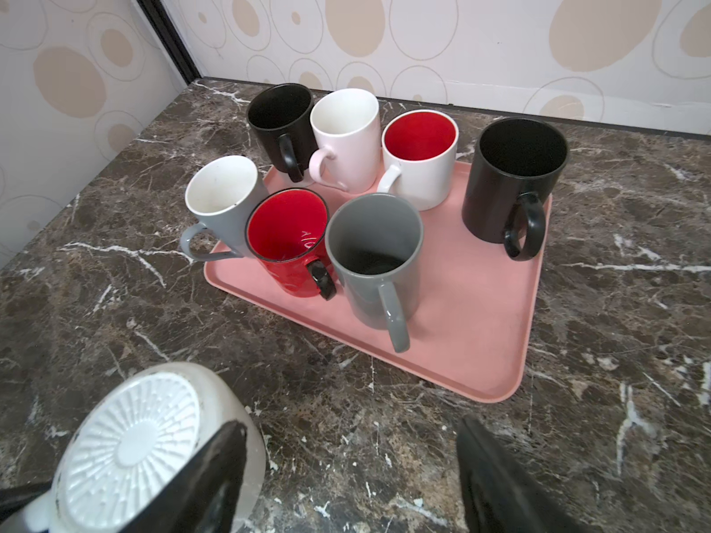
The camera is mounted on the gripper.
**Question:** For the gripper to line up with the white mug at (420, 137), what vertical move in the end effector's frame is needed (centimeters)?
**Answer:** Up 5.4 centimetres.

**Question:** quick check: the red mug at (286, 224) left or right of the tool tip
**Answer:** Left.

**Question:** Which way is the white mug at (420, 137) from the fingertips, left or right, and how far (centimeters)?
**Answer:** Right 8.5 centimetres.

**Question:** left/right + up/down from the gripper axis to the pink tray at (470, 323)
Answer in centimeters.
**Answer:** Right 12.3 centimetres and down 9.9 centimetres.

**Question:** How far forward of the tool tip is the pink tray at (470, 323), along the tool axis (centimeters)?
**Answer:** 18.8 centimetres.

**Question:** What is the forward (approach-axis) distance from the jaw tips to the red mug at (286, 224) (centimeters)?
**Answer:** 26.5 centimetres.

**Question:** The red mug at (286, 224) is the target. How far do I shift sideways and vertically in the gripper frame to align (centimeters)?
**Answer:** Left 7.5 centimetres and down 2.8 centimetres.

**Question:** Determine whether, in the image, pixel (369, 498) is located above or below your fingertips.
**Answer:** Below.

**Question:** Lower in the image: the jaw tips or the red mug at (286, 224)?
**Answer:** The jaw tips.

